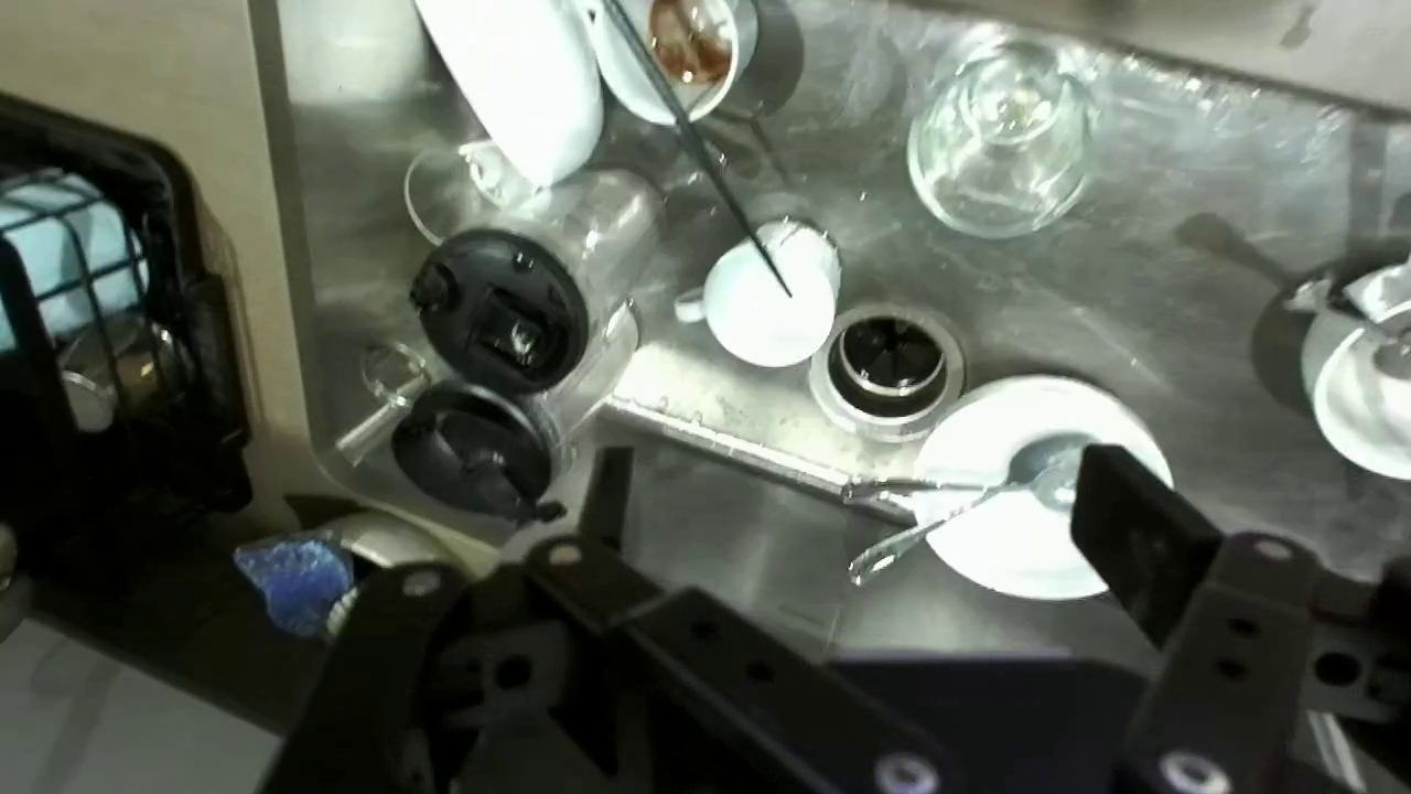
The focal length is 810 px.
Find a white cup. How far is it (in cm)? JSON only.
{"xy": [755, 326], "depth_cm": 55.6}
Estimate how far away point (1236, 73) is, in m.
0.30
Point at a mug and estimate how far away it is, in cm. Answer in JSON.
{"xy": [744, 50], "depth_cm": 50.4}
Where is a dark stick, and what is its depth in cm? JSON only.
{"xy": [717, 181], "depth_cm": 55.9}
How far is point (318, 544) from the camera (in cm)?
52.2
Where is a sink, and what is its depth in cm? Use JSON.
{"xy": [1159, 332], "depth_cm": 54.5}
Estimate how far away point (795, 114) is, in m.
0.55
